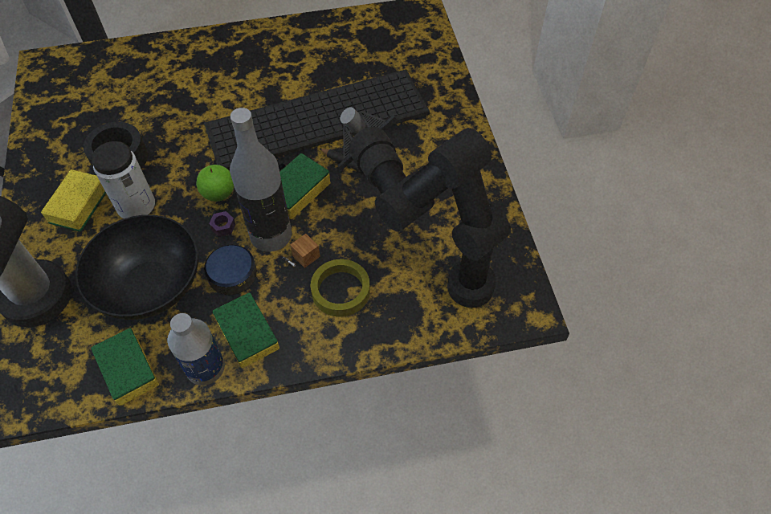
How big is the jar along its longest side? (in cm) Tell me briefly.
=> Looks like 14.0 centimetres.
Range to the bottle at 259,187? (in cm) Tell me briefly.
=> 108.6 centimetres, roughly.
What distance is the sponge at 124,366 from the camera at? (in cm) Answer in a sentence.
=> The depth is 108.5 centimetres.
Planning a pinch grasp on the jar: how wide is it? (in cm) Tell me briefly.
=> Around 7.0 centimetres across.
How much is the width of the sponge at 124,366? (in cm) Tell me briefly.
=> Just about 6.8 centimetres.
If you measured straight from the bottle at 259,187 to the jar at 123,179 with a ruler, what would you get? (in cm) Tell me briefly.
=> About 26.5 centimetres.
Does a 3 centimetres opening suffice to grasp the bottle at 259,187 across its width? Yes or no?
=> no
